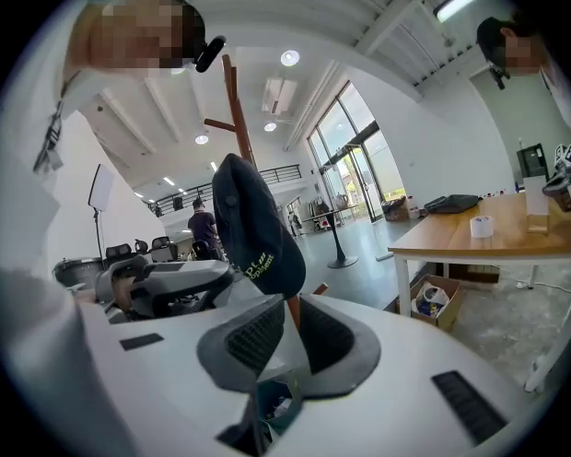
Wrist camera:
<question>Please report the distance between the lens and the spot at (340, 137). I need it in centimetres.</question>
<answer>401.8 cm from the camera.</answer>
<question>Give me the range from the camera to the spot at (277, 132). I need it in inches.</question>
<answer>Approximately 223.4 in.</answer>
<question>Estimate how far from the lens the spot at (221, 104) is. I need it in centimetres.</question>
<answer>I'd say 376.5 cm.</answer>
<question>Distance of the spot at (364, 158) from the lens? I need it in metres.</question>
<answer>About 3.542 m.</answer>
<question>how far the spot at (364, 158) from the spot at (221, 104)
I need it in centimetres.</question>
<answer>About 526.3 cm.</answer>
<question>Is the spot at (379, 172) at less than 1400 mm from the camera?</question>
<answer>no</answer>
